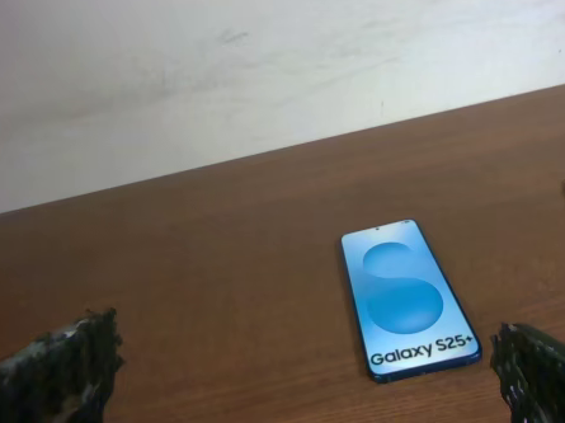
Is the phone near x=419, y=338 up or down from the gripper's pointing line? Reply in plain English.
To aim directly at the phone near x=419, y=338, the end effector must shift, in its own frame, down.
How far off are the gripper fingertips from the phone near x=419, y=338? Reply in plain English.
The gap from the gripper tips to the phone near x=419, y=338 is around 207 mm.
